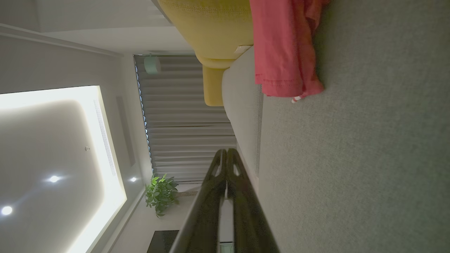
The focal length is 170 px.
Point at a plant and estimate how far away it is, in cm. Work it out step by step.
Position in the image: (161, 190)
Edge pixels: (151, 180), (170, 205)
Apparent size = sqrt((170 - 151)^2 + (205 - 180)^2) = 31 px
Actual size: about 65.7 cm
Depth = focal length * actual size / apparent size = 170 * 65.7 / 31 = 360.3 cm
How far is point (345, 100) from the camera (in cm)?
15.0
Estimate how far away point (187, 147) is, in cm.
417.0
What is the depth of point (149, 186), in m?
3.60
